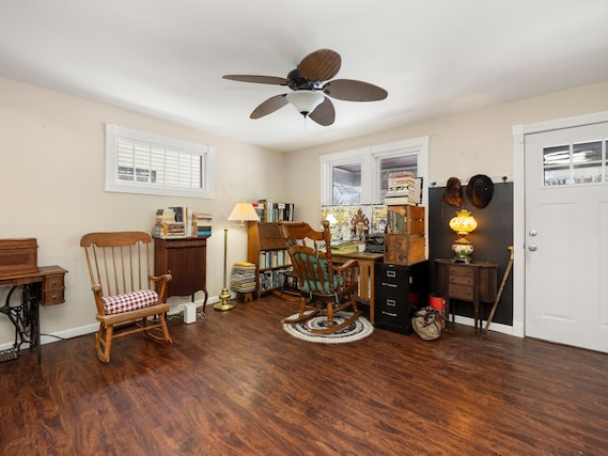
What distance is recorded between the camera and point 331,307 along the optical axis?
124 inches

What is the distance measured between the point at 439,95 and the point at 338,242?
7.02 feet

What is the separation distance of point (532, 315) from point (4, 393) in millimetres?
4478

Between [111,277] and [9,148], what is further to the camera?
[111,277]

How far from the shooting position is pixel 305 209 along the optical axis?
501 cm

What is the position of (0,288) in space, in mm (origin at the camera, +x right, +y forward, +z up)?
(-2668, 2681, -537)

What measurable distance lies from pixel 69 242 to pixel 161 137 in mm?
1557

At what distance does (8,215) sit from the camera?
2723mm

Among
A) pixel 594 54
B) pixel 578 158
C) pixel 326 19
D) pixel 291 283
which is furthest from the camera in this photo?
pixel 291 283

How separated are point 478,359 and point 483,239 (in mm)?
1315

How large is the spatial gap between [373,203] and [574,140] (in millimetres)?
2164

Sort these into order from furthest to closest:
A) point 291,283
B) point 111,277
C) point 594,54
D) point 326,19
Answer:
point 291,283
point 111,277
point 594,54
point 326,19

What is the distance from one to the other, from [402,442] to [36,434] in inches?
79.2

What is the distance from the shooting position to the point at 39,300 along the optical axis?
103 inches

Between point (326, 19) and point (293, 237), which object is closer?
point (326, 19)

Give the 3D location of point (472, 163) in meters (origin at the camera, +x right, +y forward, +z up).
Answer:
(1.90, 3.27, 0.72)

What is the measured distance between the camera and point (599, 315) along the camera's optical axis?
2625mm

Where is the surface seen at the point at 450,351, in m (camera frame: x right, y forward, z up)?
(1.34, 2.66, -1.13)

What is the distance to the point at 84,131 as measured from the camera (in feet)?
10.3

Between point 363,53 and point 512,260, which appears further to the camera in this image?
point 512,260

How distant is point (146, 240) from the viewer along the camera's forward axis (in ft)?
10.8

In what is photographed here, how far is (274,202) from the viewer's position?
4997mm

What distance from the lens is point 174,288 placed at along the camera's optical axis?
3.42 metres
